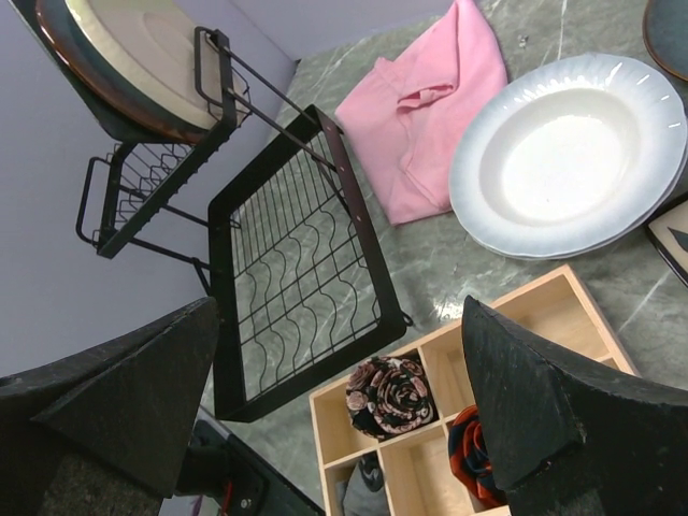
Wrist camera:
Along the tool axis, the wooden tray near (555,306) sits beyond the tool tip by 13.4 centimetres.
